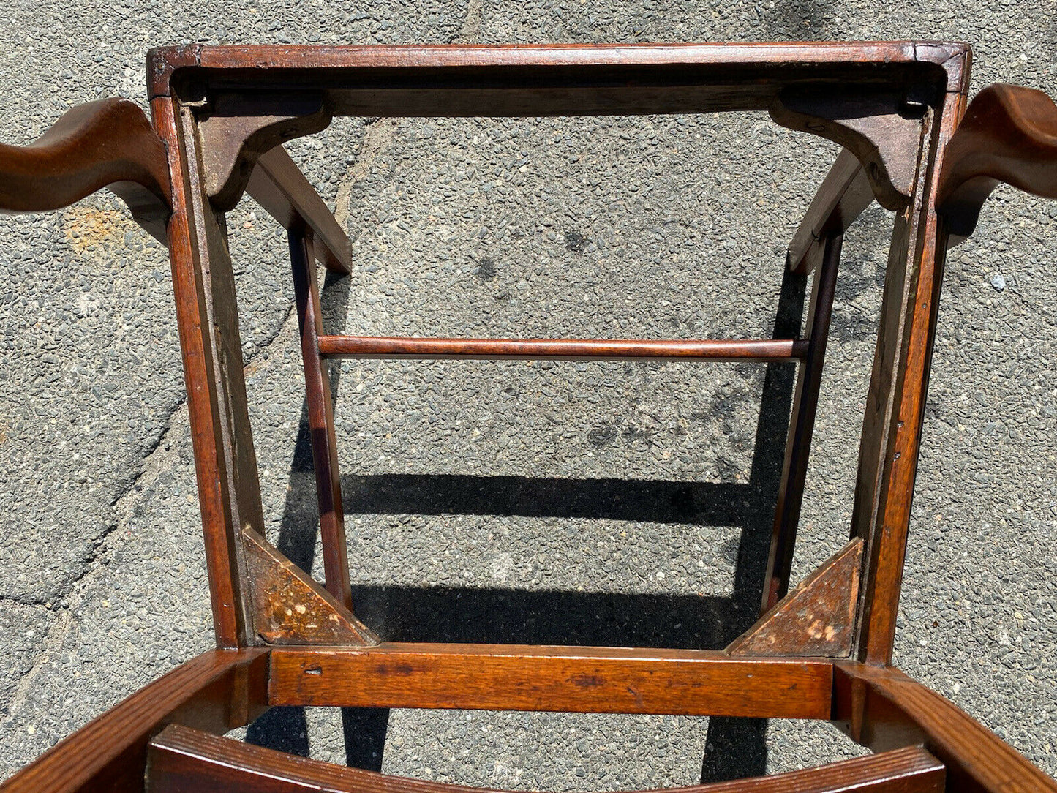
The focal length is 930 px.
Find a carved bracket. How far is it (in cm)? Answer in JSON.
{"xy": [862, 132], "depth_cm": 61.1}
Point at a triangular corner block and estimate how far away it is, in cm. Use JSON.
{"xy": [811, 614], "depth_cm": 60.7}
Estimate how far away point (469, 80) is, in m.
0.61
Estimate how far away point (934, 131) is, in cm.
59.7
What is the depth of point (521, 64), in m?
0.59
